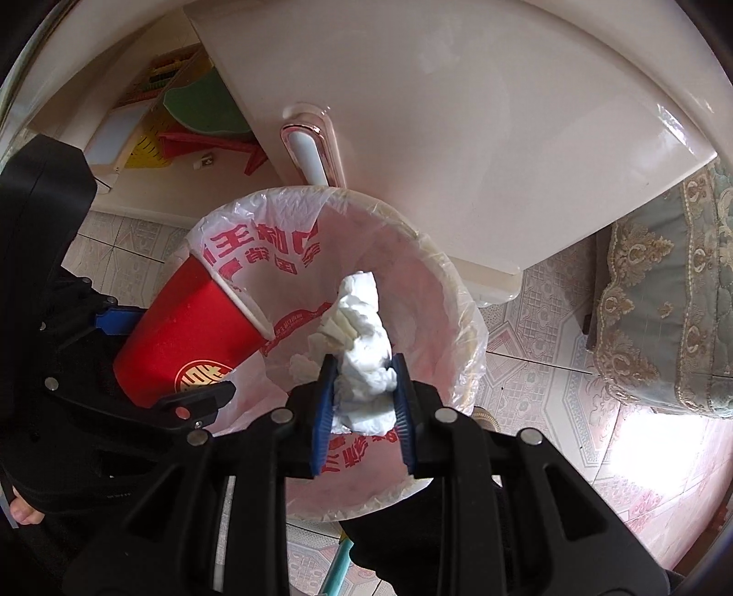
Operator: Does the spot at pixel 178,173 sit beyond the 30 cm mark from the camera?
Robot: Yes.
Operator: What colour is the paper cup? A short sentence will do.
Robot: The paper cup is red with a gold emblem.
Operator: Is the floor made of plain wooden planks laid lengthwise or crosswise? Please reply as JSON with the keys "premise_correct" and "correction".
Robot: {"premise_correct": false, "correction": "The floor is made of patterned tiles, not wooden planks."}
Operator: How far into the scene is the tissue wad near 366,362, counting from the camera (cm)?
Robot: 10.1 cm.
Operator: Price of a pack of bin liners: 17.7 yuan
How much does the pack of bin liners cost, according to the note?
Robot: 17.7 yuan
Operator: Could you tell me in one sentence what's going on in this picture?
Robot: A black gripper holds a crumpled white tissue over a lined waste bin that has a red paper cup in it, beside a pale cabinet on a patterned tile floor.
